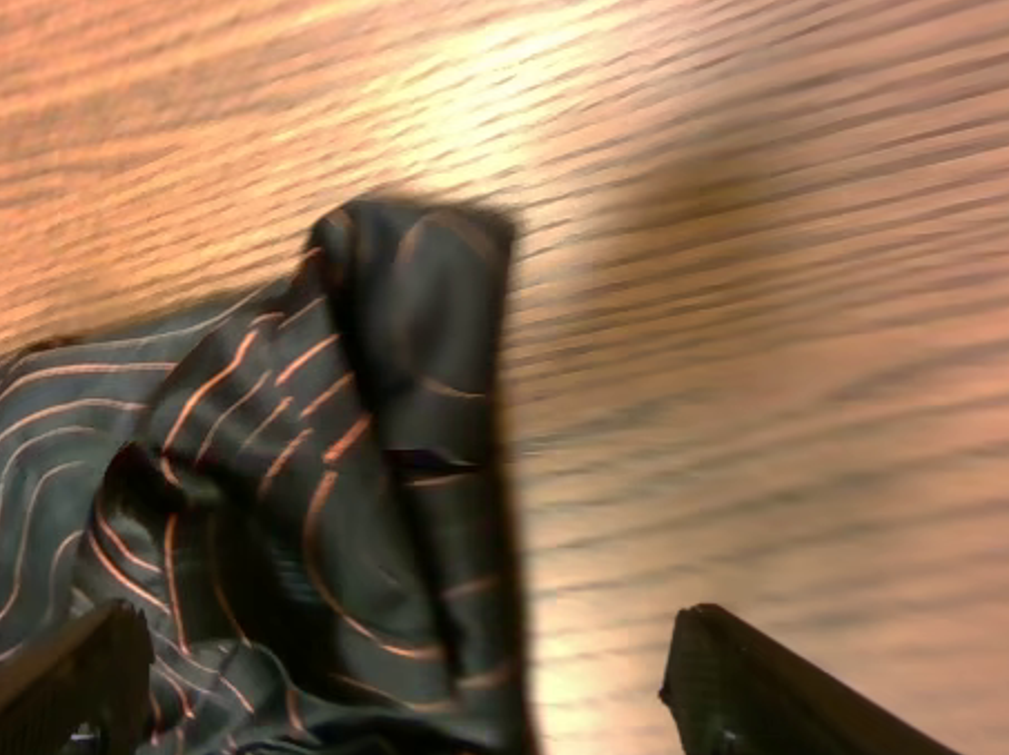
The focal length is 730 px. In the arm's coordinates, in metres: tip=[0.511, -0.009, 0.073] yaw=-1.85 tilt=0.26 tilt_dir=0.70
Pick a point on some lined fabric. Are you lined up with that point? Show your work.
Lined fabric: at (219, 466)
Spot straight below the gripper: (478, 446)
Gap right in the picture ≈ -0.060 m
Gap up in the picture ≈ -0.009 m
Picture right, in the arm's axes = (cos(yaw), sin(yaw)) = (cos(-1.85), sin(-1.85)) = (-0.276, -0.961)
Picture up, in the arm's axes = (-sin(yaw), cos(yaw)) = (0.961, -0.276)
Move = gap right * picture right + gap up * picture up = -0.060 * (-0.276, -0.961) + (-0.009) * (0.961, -0.276) = (0.008, 0.060) m
New position = tip + move = (0.511, -0.009) + (0.008, 0.060) = (0.519, 0.051) m
Distance to move = sqrt(0.008^2 + 0.060^2) = 0.061 m
Lined up (within 0.02 m)? 0.061 >= 0.02, so no
